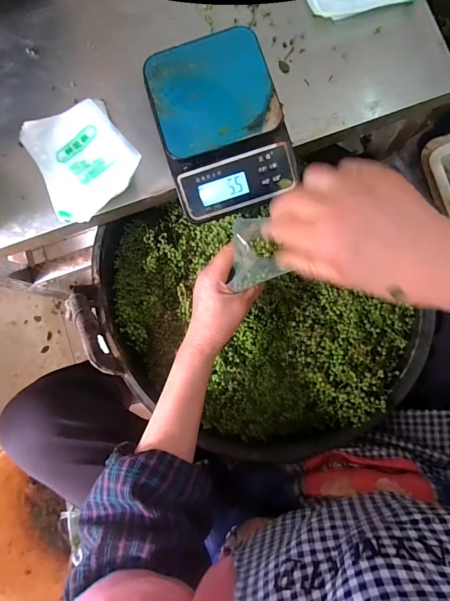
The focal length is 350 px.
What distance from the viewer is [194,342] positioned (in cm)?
37.6

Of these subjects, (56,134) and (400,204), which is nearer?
(400,204)

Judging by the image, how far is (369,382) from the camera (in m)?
0.439

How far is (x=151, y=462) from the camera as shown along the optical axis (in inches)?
12.57

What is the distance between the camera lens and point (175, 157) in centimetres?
43.2

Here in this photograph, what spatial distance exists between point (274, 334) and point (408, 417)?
0.633 ft

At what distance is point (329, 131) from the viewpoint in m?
0.474

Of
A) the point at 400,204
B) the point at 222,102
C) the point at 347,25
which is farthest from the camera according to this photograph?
the point at 347,25

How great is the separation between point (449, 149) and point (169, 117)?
484 mm

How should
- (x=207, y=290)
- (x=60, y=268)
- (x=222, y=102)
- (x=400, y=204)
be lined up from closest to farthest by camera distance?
(x=400, y=204) < (x=207, y=290) < (x=222, y=102) < (x=60, y=268)

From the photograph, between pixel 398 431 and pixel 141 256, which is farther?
pixel 141 256

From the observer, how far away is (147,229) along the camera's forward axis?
1.857 feet

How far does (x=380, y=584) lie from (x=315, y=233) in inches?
7.89

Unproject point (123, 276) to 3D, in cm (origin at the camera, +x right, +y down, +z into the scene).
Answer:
(-15.6, -3.6, 54.4)

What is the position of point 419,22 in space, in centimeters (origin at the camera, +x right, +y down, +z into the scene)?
(26.5, -37.9, 48.2)

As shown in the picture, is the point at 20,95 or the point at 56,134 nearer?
the point at 56,134

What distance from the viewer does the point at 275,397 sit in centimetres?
46.6

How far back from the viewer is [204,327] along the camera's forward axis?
378 mm

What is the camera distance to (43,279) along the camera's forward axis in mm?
708

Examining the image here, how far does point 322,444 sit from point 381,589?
278mm

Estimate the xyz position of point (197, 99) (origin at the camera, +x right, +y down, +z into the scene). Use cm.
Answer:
(-3.4, -24.5, 43.3)

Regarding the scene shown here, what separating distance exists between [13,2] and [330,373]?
76.3 cm

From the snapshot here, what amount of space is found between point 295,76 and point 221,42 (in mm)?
110
